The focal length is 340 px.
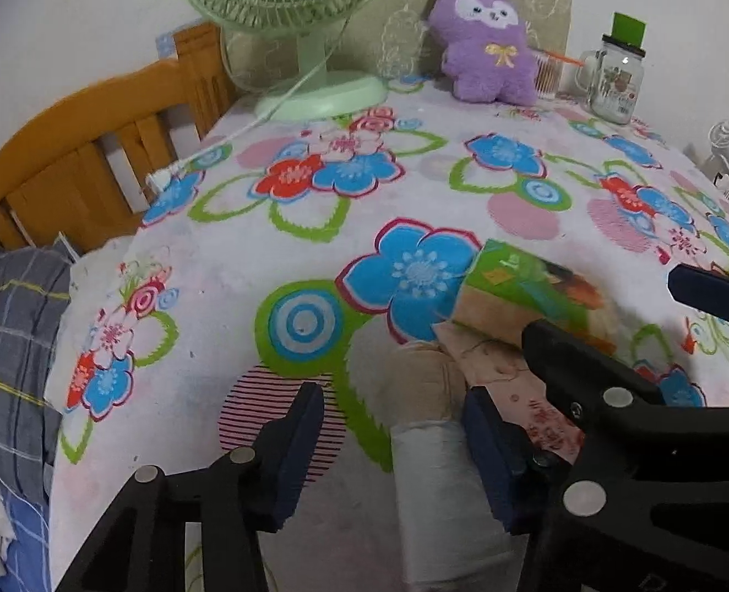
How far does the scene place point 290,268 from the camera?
0.191m

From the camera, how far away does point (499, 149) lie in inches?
10.94

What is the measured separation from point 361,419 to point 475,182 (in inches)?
7.67

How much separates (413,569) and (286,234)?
191 millimetres

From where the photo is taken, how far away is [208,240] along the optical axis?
21.4cm

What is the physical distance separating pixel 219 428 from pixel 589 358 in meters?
0.143

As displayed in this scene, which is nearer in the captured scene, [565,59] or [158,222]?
[158,222]

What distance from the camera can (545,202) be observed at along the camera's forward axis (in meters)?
0.222

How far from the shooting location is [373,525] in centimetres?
10.6

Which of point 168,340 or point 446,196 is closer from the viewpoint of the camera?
point 168,340

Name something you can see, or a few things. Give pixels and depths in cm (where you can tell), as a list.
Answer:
- pink tissue pack [519, 402]: 11.6 cm
- purple plush toy [489, 47]: 31.9 cm
- green desk fan [288, 2]
- flowered table [278, 261]: 19.5 cm
- green lid [629, 31]

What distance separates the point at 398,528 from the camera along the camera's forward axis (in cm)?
10.4

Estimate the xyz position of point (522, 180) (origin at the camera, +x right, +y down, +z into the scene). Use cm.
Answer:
(12.6, -9.5, 24.2)

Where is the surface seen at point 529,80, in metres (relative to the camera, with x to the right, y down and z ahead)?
(0.213, -0.290, 0.345)

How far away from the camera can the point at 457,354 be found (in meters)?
0.139

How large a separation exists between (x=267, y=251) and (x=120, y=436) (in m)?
0.138

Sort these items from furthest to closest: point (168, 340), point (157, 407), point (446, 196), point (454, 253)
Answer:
point (446, 196)
point (454, 253)
point (168, 340)
point (157, 407)

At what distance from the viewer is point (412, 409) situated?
0.396ft
